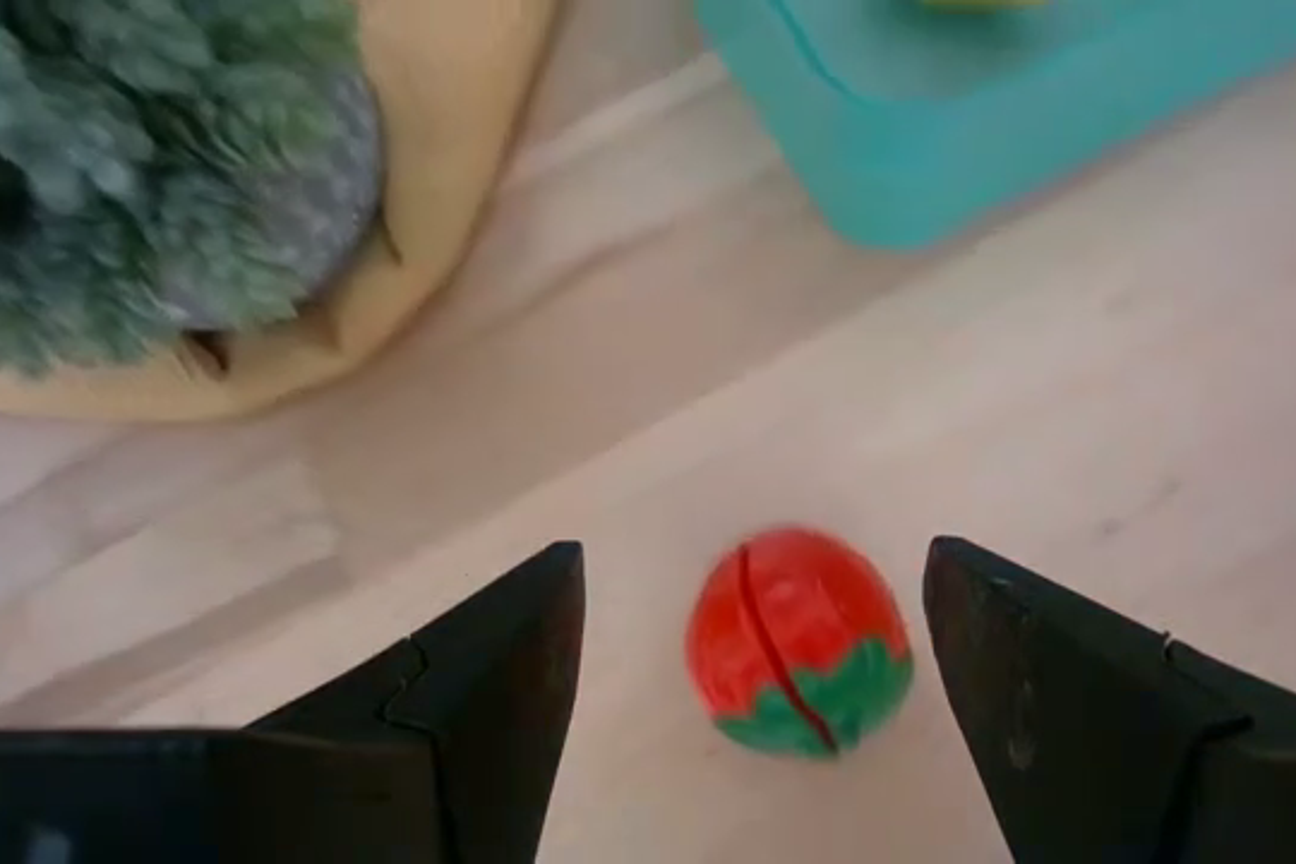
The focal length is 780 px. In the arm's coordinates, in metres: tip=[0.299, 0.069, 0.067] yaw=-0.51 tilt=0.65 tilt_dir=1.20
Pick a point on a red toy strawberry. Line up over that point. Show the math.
Red toy strawberry: pixel (795, 632)
Spot straight below the gripper: (744, 604)
Error right in the image: about 0.010 m
Error up in the image: about -0.006 m
Image right, in the arm's axes = (cos(yaw), sin(yaw)) = (cos(-0.51), sin(-0.51)) = (0.873, -0.488)
Image up, in the arm's axes = (-sin(yaw), cos(yaw)) = (0.488, 0.873)
Move = error right * image right + error up * image up = 0.010 * (0.873, -0.488) + (-0.006) * (0.488, 0.873) = (0.006, -0.010) m
Goal = tip + move = (0.299, 0.069) + (0.006, -0.010) = (0.305, 0.059) m
Distance to move = sqrt(0.006^2 + (-0.010)^2) = 0.012 m
Lined up before moving (within 0.02 m)? 0.012 < 0.02, so yes
